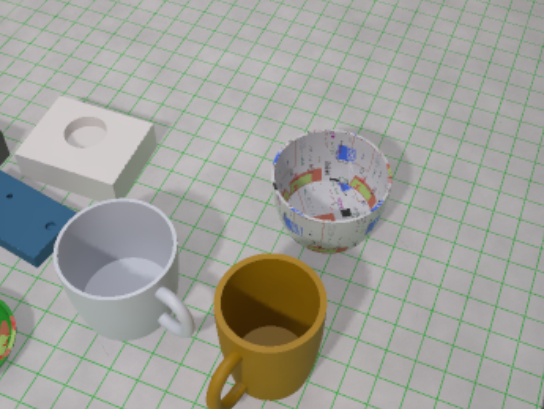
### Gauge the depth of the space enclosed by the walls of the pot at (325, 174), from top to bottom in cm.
5.7

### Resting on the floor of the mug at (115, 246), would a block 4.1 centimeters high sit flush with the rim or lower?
yes

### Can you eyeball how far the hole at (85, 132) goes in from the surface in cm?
1.3

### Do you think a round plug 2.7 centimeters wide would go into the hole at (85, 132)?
yes

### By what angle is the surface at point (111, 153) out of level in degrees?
0

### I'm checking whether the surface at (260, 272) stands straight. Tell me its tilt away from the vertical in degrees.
1

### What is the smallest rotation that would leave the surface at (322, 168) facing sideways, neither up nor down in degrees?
16

